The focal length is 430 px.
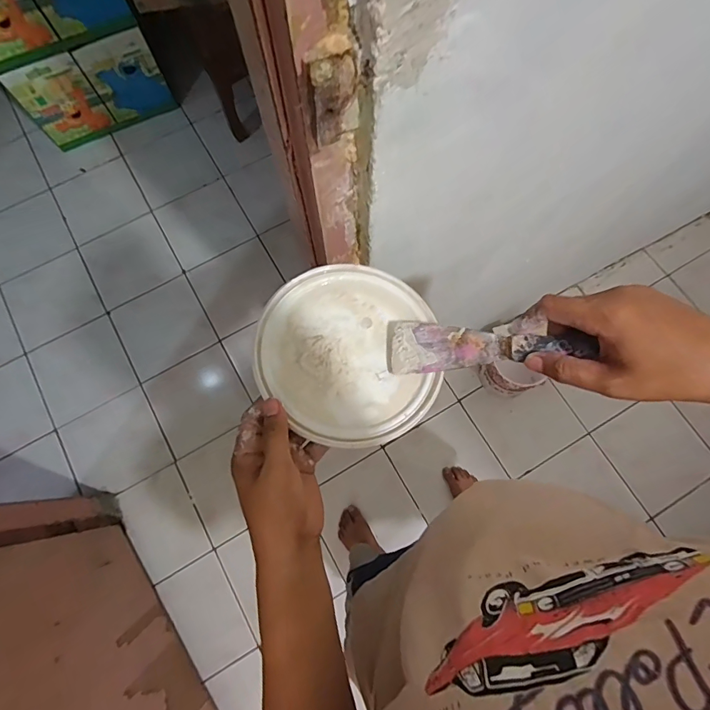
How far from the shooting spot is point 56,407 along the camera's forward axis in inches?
59.32

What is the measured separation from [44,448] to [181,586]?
65.5cm

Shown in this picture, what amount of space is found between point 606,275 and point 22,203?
7.549ft

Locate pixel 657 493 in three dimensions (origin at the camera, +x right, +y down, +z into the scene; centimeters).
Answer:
(91.9, 42.0, 131.5)

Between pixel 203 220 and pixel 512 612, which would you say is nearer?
pixel 512 612

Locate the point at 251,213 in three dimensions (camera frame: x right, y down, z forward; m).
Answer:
(-0.408, -0.558, 1.713)

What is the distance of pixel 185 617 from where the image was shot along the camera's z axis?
4.574 feet

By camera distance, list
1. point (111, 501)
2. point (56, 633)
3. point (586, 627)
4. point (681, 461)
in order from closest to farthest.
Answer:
point (586, 627)
point (56, 633)
point (681, 461)
point (111, 501)

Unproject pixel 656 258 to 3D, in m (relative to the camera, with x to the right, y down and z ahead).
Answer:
(1.118, -0.359, 1.604)

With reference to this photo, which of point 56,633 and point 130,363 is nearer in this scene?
point 56,633

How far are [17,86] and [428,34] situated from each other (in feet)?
6.430

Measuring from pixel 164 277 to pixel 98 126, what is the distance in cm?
78.4

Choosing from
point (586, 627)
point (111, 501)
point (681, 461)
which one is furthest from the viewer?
point (111, 501)

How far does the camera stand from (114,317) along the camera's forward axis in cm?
156.9

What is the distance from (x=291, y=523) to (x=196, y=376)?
4.366 ft

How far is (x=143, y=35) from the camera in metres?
1.612

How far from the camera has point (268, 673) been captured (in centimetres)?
34.5

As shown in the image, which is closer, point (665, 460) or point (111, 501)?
point (665, 460)

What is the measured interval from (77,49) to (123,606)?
72.54 inches

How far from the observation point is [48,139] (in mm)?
1842

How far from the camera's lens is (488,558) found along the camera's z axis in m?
0.349

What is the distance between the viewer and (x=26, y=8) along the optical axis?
139.6 cm

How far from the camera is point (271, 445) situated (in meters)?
0.359
